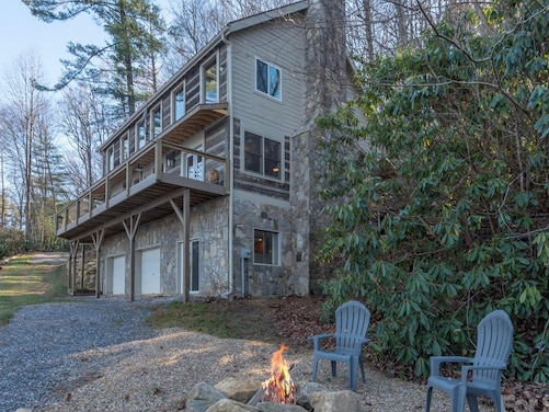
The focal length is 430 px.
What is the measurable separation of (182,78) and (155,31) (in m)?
9.14

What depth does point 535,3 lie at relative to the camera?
4.82 metres

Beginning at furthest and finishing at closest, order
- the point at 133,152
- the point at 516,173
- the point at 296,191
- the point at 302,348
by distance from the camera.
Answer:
the point at 133,152
the point at 296,191
the point at 302,348
the point at 516,173

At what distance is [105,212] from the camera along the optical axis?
1304cm

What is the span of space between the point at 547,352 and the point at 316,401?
2824 mm

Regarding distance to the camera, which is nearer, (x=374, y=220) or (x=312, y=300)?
(x=374, y=220)

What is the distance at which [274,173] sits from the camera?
1212cm

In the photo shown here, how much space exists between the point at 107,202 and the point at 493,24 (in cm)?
1063

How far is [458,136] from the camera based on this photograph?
5840 mm

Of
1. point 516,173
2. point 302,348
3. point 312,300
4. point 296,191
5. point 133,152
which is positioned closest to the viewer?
point 516,173

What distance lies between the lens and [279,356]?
3970 millimetres

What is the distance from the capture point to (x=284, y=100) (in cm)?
1259

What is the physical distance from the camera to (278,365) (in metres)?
3.81

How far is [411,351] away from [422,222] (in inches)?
62.3

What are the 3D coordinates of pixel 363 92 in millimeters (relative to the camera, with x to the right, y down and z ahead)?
(1500, -1925, 7208)

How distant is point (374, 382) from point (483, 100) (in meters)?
3.76

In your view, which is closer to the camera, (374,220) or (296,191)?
(374,220)

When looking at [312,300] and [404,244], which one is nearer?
[404,244]

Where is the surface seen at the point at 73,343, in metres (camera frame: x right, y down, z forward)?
(-3.36, 2.30, 7.08)

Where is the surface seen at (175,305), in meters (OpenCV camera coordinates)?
(-2.31, 2.31, 9.92)

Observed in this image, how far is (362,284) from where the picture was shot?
5.51 metres

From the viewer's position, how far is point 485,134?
18.6ft

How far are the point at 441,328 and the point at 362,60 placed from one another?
4677mm
